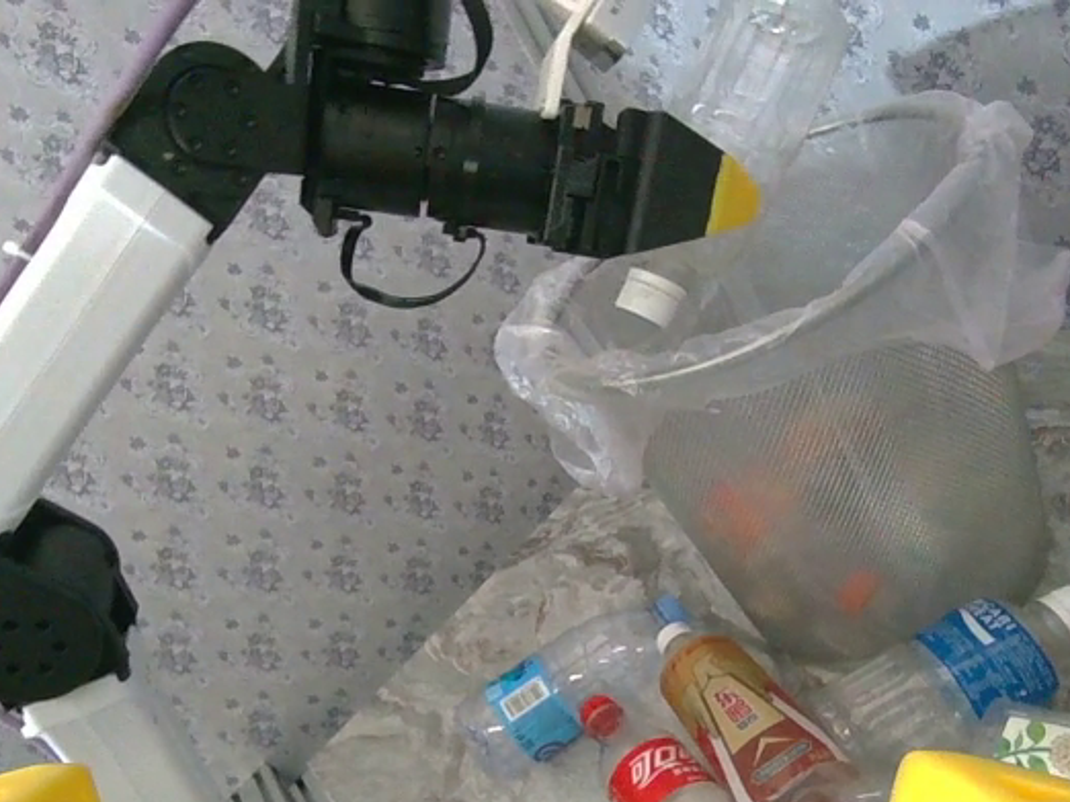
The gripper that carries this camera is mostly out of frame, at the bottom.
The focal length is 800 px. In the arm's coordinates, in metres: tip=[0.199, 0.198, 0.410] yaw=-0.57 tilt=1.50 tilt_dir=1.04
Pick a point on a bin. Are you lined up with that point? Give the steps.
Bin: pixel (855, 472)
Where the gripper would land if it went straight down: below the image
Gap right in the image ≈ 0.098 m
Gap up in the image ≈ 0.304 m
Image right, in the arm's axes = (cos(yaw), sin(yaw)) = (cos(-0.57), sin(-0.57)) = (0.842, -0.540)
Image up, in the arm's axes = (-sin(yaw), cos(yaw)) = (0.540, 0.842)
Move = gap right × image right + gap up × image up = 0.098 × (0.842, -0.540) + 0.304 × (0.540, 0.842) = (0.247, 0.203) m
Goal = tip + move = (0.199, 0.198) + (0.247, 0.203) = (0.446, 0.401) m
Distance to move = √(0.247² + 0.203²) = 0.320 m
Lined up (within 0.02 m)? 0.320 ≥ 0.02, so no
